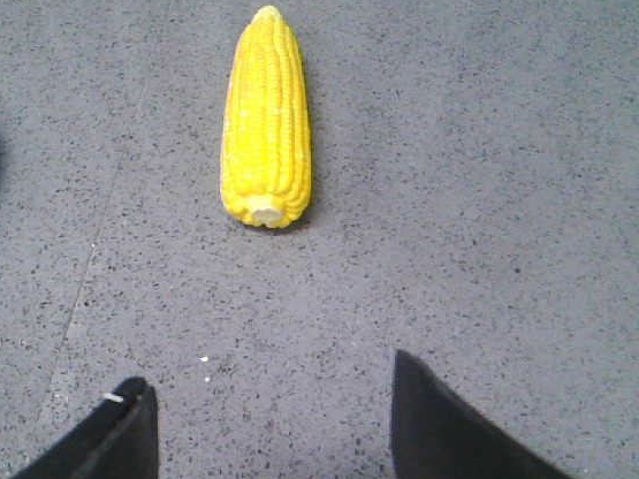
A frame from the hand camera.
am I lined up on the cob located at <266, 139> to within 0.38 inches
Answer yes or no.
no
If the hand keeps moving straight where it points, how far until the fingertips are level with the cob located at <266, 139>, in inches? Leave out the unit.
8.4
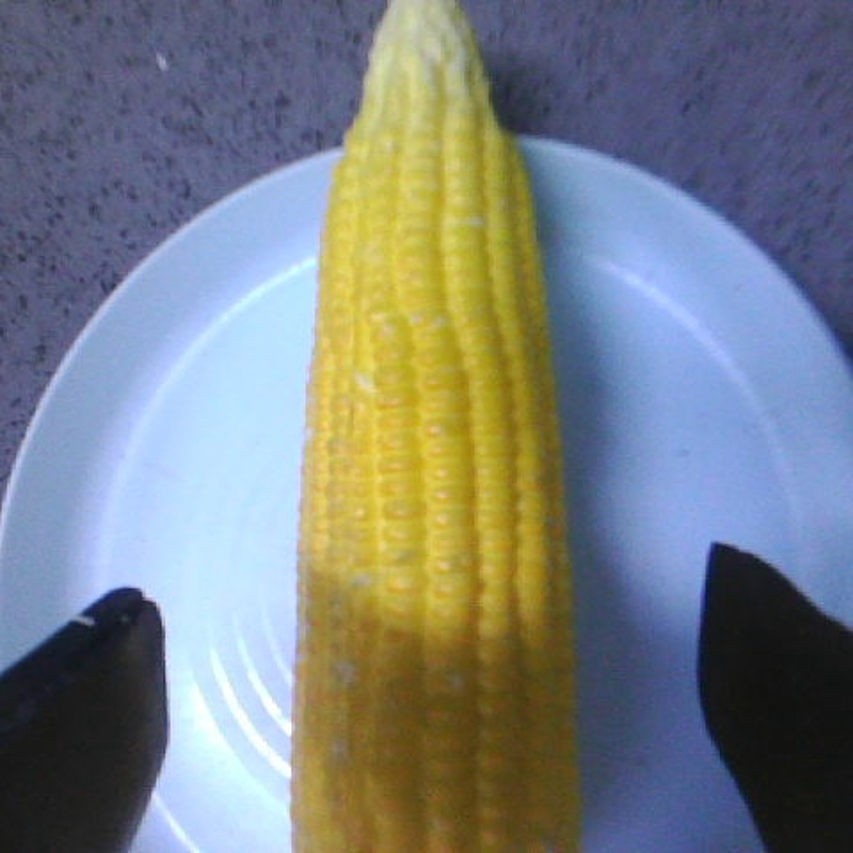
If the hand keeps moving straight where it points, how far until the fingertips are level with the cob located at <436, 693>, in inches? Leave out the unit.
0.4
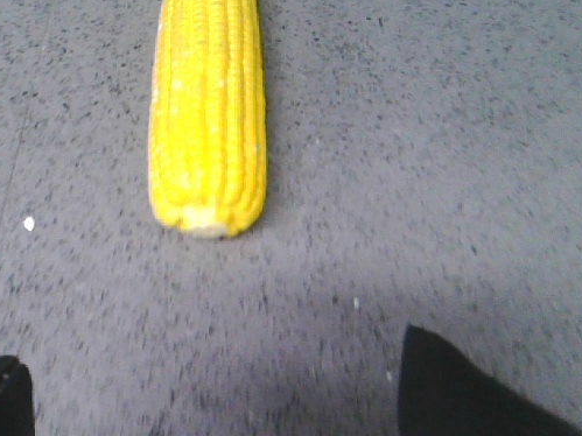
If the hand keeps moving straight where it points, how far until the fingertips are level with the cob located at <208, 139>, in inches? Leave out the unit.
5.2
